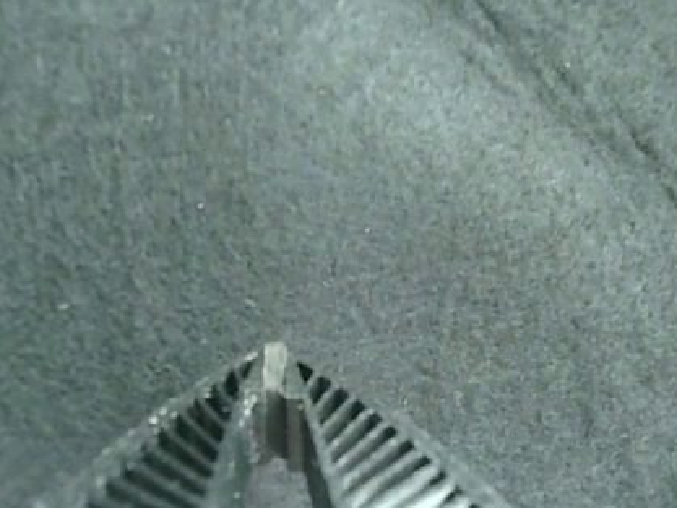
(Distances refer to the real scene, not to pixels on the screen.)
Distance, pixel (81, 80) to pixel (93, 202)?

0.8 in.

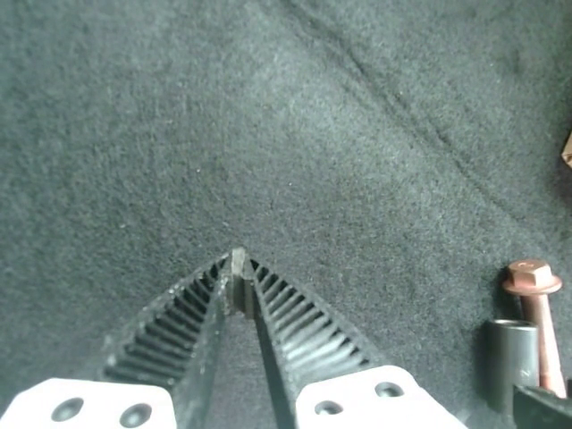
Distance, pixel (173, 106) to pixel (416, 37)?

3.7 in.

